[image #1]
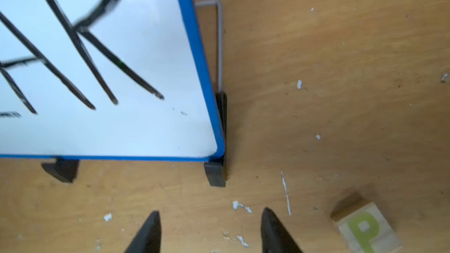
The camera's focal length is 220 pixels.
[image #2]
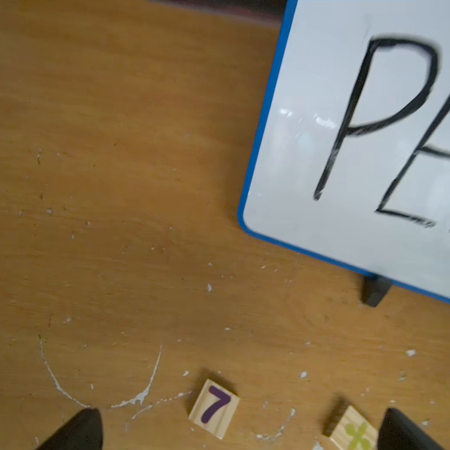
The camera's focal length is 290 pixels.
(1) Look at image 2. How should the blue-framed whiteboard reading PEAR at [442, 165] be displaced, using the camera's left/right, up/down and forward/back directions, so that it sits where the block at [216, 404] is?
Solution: Left: 0.157 m, down: 0.163 m, forward: 0.017 m
